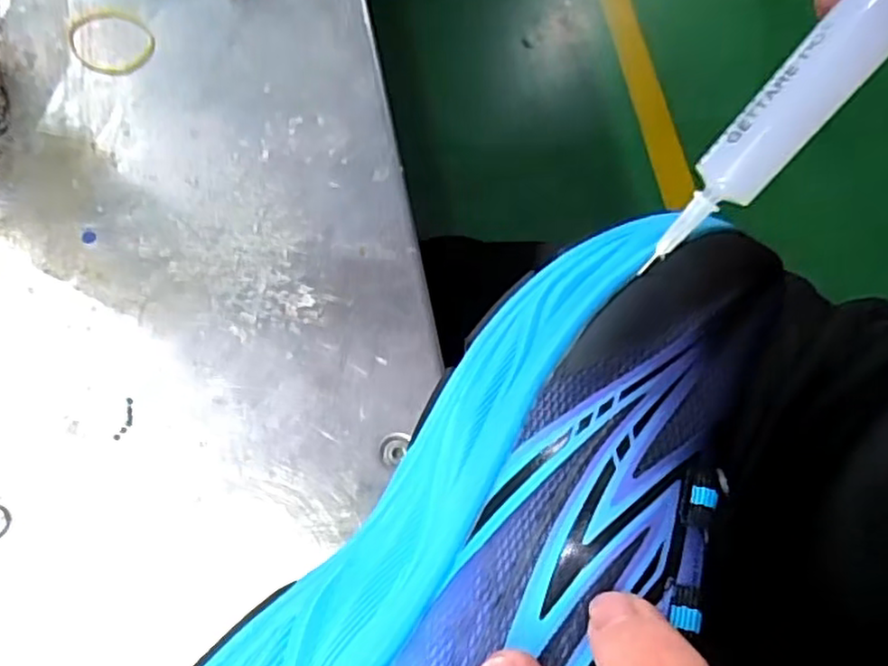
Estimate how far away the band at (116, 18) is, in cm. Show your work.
Edge pixels: (68, 42), (156, 42)
True size ≈ 4.0 cm
Apparent size = 156 − 68 = 88 px
Focal length ≈ 680 px
Depth = focal length × true size ÷ apparent size = 680 × 4.0 ÷ 88 = 30.9 cm
